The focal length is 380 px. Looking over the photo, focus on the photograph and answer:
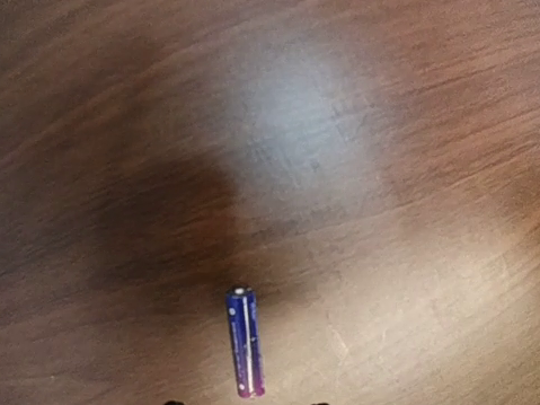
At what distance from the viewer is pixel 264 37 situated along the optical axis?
0.128m

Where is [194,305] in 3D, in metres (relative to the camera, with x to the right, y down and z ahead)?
(-0.028, 0.038, 0.134)

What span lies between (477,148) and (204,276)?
117mm

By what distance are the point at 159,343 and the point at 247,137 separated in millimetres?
84

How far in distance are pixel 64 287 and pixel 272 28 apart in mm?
125

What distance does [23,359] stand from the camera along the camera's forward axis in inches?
5.23

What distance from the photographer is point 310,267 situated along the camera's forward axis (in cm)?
13.6

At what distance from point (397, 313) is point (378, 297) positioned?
11mm

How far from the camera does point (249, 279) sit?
135 millimetres

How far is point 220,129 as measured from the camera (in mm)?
130

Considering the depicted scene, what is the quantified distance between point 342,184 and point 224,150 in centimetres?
4.3

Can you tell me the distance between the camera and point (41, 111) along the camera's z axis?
0.125 meters

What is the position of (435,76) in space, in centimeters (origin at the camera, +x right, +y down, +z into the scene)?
(6.4, -4.9, 13.2)

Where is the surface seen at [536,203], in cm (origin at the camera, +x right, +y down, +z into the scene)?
(11.7, -0.1, 13.9)

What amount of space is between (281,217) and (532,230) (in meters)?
0.112

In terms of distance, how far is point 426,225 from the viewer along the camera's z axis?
0.449ft

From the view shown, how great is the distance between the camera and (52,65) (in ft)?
0.406

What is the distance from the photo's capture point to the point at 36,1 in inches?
4.74
